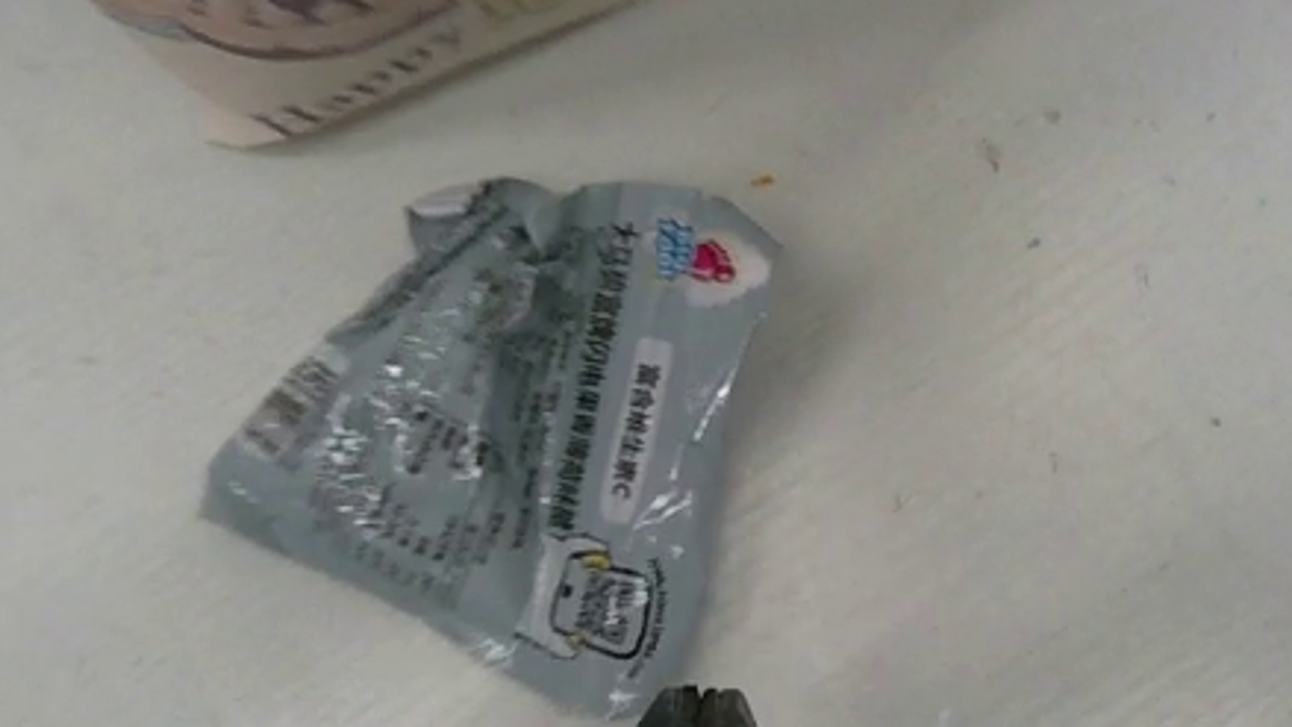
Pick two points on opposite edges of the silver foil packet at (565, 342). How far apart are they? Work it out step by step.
Actual span ≈ 8.8 cm
Endpoints: (420, 617), (650, 182)
Span in the image = sqrt((650 - 420)^2 + (617 - 182)^2) = 492 px
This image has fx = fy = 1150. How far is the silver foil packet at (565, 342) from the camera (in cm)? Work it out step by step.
Depth = focal length * actual span / span in the image = 1150 * 8.8 / 492 = 20.6 cm
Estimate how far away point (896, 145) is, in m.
0.22
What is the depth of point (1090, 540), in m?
0.21
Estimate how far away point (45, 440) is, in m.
0.21
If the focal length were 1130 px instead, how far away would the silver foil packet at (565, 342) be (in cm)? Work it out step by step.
Depth = focal length * actual span / span in the image = 1130 * 8.8 / 492 = 20.2 cm
